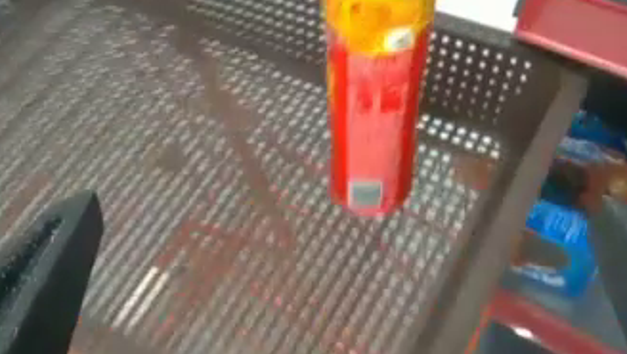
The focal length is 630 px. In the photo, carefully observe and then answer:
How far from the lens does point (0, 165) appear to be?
1.752ft

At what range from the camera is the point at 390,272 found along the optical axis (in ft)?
1.499

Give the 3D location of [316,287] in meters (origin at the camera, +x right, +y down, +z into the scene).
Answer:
(0.002, 0.082, 0.453)

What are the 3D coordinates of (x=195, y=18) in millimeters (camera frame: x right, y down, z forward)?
(-110, -146, 603)

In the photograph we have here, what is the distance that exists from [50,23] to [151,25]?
0.102 m

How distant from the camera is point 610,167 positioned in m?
0.723

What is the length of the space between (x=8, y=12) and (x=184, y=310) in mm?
352

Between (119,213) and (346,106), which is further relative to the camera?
(119,213)

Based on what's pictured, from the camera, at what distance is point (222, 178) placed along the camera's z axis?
1.701 feet

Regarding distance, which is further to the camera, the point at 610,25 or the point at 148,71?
the point at 148,71

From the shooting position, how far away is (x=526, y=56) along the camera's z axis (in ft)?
1.549

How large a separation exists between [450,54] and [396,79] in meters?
0.145

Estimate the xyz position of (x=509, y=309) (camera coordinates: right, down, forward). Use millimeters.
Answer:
(237, 160, 750)

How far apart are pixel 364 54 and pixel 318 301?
182 millimetres

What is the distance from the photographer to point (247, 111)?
55.3 cm

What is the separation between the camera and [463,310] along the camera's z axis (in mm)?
358

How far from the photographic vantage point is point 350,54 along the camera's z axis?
14.24 inches

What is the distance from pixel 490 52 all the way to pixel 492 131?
6.5 cm

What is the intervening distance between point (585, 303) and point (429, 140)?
34.8cm

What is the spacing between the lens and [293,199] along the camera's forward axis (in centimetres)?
50.2
